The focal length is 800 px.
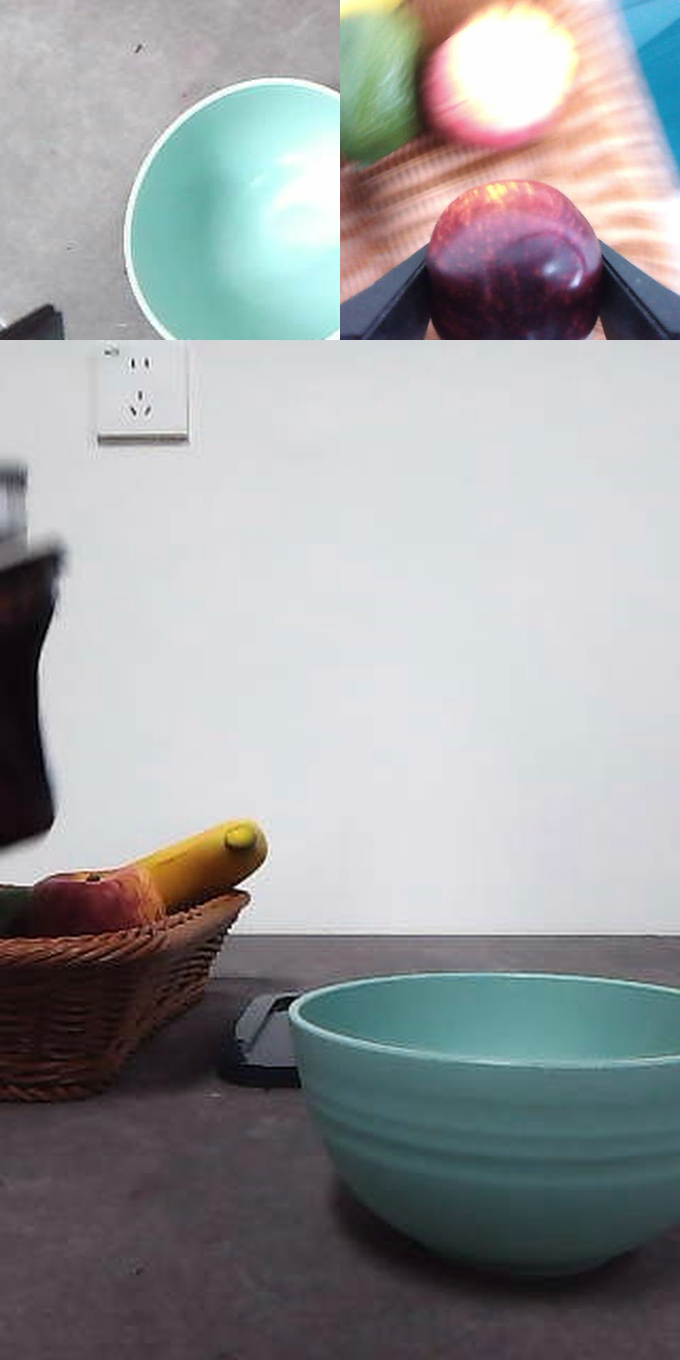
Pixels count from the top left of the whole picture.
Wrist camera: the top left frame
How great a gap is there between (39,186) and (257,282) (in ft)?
0.46

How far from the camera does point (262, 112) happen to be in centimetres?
35.4

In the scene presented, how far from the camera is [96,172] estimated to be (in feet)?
1.41

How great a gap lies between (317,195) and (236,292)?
2.32 inches

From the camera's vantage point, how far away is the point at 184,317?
32.7 centimetres

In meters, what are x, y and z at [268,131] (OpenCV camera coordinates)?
(0.044, -0.017, 0.363)

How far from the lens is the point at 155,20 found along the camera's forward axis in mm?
443

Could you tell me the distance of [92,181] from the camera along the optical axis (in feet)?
1.41

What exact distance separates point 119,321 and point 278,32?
0.16 metres

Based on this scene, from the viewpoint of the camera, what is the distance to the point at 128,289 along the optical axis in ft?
1.32

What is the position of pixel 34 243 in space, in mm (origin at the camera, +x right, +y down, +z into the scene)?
(-69, 38, 434)

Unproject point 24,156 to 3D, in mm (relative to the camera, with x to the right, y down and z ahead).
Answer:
(-78, -8, 455)

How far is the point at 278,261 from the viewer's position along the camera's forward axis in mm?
364

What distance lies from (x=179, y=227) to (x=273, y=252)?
45 mm

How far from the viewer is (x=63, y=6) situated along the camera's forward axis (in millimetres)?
477

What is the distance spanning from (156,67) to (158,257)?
129mm

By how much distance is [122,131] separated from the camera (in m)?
0.43

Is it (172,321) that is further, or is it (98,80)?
(98,80)

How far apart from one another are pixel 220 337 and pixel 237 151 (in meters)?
0.09
